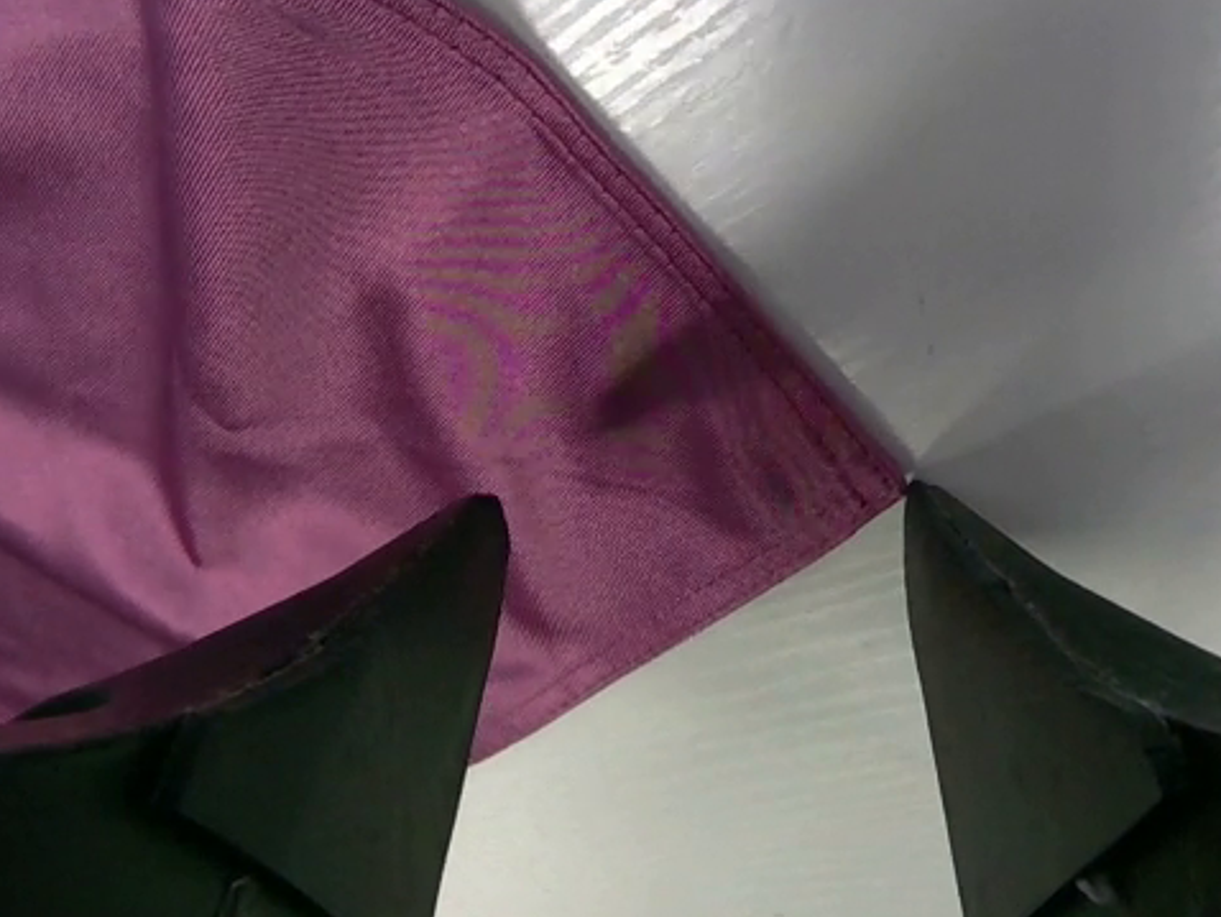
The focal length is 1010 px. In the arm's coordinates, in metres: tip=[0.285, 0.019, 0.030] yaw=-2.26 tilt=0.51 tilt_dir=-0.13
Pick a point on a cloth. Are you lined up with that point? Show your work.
Cloth: at (287, 272)
Spot straight below the gripper: (724, 478)
Error right in the picture: about -0.069 m
Error up in the picture: about 0.030 m
Picture right, in the arm's axes = (cos(yaw), sin(yaw)) = (cos(-2.26), sin(-2.26)) = (-0.636, -0.772)
Picture up, in the arm's axes = (-sin(yaw), cos(yaw)) = (0.772, -0.636)
Move = error right * picture right + error up * picture up = -0.069 * (-0.636, -0.772) + 0.030 * (0.772, -0.636) = (0.067, 0.034) m
Goal = tip + move = (0.285, 0.019) + (0.067, 0.034) = (0.352, 0.053) m
Distance to move = sqrt(0.067^2 + 0.034^2) = 0.075 m
Lined up (within 0.02 m)? 0.075 >= 0.02, so no
